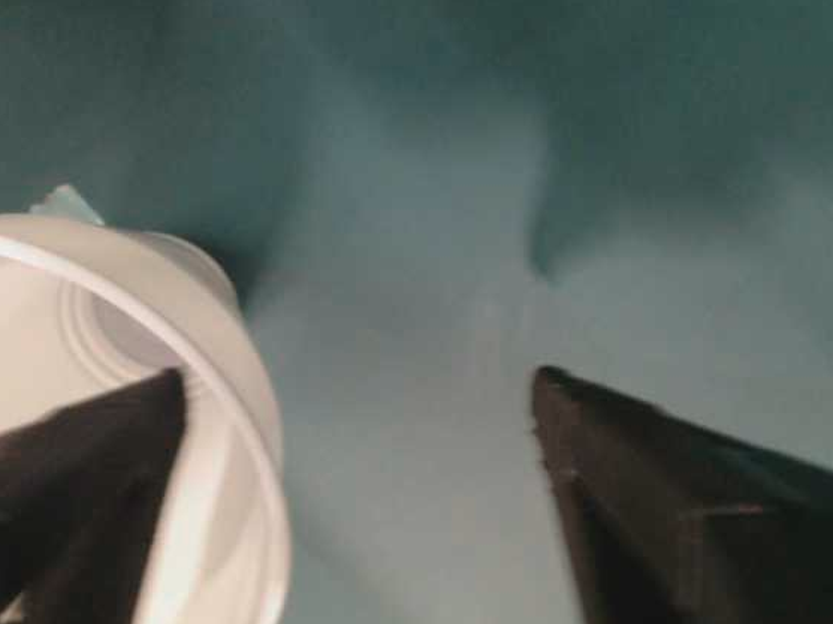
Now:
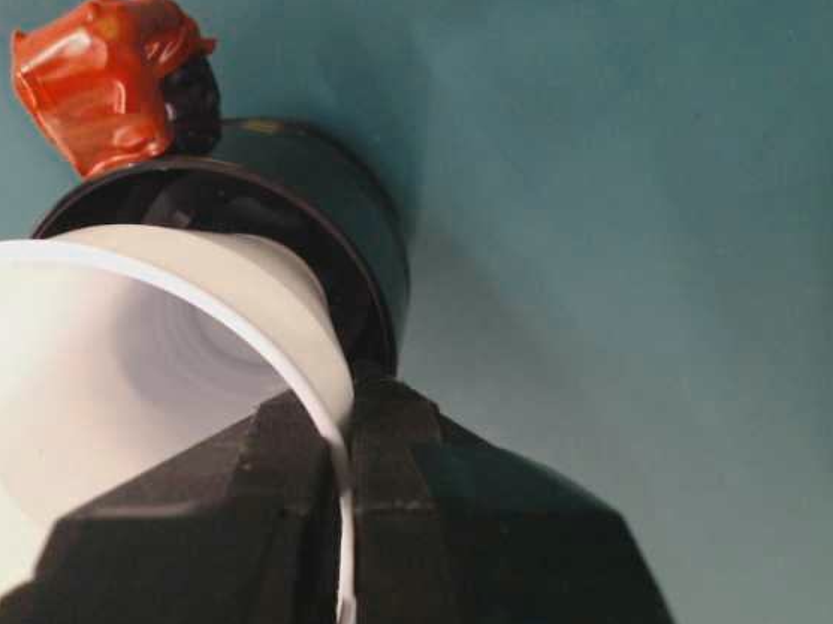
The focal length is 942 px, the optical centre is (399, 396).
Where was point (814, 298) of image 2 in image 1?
out of view
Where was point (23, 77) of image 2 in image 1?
out of view
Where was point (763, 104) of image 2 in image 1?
out of view
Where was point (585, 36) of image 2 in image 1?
out of view
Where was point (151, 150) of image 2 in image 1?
out of view
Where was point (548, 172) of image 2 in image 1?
out of view
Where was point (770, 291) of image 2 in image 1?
out of view
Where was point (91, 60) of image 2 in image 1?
out of view
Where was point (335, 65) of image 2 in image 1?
out of view
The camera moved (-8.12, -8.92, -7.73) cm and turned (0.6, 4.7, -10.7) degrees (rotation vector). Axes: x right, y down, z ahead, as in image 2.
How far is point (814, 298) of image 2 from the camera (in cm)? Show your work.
In image 1: out of view, so can't triangulate
Estimated depth ≈ 22.5 cm
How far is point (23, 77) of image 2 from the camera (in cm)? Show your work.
In image 1: out of view, so can't triangulate
Estimated depth ≈ 14.9 cm
